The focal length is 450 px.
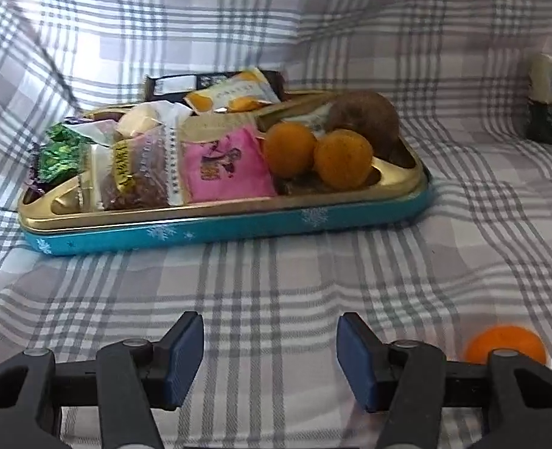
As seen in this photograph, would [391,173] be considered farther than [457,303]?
Yes

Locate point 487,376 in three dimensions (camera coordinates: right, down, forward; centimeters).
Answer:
(4.5, 3.3, 8.6)

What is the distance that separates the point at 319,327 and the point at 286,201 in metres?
0.087

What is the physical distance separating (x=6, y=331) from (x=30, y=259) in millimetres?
76

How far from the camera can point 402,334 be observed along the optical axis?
0.230m

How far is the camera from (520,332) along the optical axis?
0.188 meters

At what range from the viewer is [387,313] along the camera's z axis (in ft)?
0.806

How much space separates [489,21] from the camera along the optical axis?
0.405 meters

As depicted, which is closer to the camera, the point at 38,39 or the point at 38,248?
the point at 38,248

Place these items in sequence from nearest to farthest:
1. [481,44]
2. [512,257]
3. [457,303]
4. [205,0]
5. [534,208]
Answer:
[457,303] < [512,257] < [534,208] < [205,0] < [481,44]

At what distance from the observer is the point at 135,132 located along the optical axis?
0.324 metres

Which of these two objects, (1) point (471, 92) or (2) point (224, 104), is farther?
(1) point (471, 92)

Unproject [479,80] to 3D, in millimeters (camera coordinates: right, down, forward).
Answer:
(221, -155, 440)

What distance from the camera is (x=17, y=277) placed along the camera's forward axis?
0.273 metres

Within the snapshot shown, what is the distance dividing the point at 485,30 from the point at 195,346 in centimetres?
44.4

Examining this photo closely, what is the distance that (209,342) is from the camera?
233 mm

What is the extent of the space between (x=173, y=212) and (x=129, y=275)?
0.050 m

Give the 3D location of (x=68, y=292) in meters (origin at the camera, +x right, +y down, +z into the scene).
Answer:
(-0.132, 0.043, 0.266)

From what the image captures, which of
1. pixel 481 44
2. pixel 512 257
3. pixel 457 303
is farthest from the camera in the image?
pixel 481 44

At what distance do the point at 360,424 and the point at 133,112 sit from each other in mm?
308

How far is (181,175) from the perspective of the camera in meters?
0.292

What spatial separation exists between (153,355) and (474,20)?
455mm

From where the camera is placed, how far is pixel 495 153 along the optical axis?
387mm
